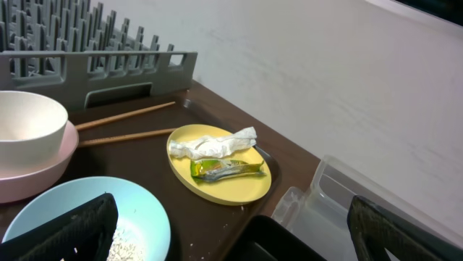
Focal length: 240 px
Question: the move, not forward, that aims the claw at the brown tray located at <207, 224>? Give it in centimeters.
Answer: Left: 2.8 cm and down: 16.2 cm.

Question: Compute the lateral displacement of the pale pink bowl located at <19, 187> from the center of the fingertips. Give it in centimeters.
Answer: Left: 19.4 cm.

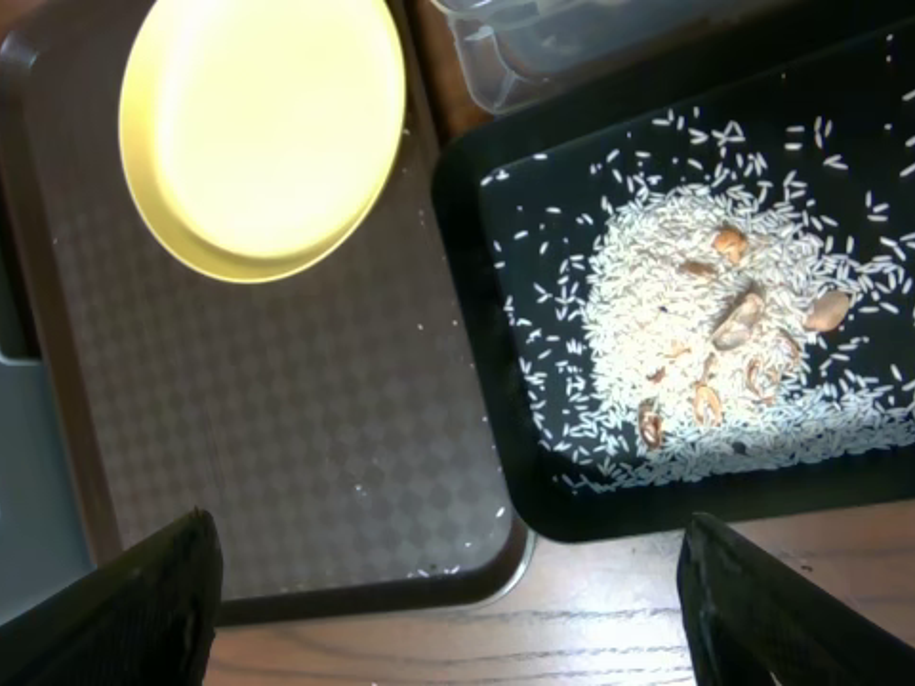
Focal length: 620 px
Question: the move, not forward, that aims the claw at the black tray located at <738, 67>? Give it in centimeters.
Answer: Right: 12.5 cm and up: 6.8 cm.

Question: Compute the lateral displacement of the brown tray located at <271, 403> from the center of the fingertips. Give it in centimeters.
Answer: Left: 10.1 cm.

